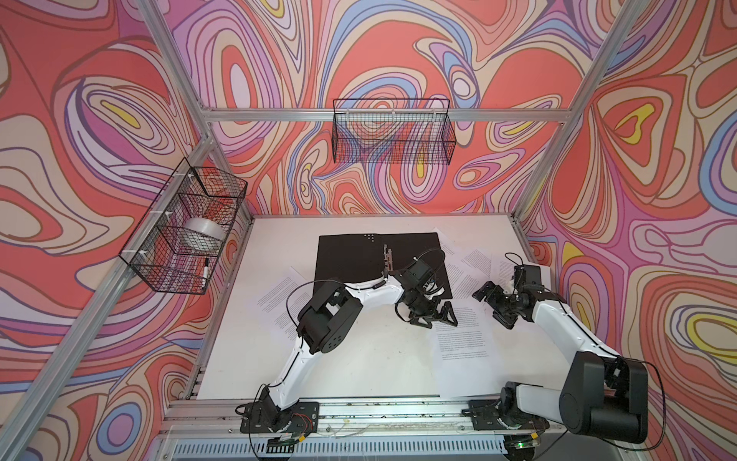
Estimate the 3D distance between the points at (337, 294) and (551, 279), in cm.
85.9
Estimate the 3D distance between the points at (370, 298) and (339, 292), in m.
0.068
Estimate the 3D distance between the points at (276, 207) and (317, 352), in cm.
83.5
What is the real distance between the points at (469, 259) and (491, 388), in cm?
45.4
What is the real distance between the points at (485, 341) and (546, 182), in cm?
66.4
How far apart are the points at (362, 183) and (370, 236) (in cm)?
21.8
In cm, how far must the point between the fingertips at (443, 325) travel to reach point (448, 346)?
6.7
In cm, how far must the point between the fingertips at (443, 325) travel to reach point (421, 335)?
7.7
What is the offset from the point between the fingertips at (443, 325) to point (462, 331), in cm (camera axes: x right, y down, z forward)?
7.1, 2.9, 3.2
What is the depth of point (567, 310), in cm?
58.2
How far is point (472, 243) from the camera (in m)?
1.146
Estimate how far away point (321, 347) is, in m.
0.541
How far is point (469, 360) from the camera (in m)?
0.855
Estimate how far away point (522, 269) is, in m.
0.734
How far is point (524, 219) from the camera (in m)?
1.255
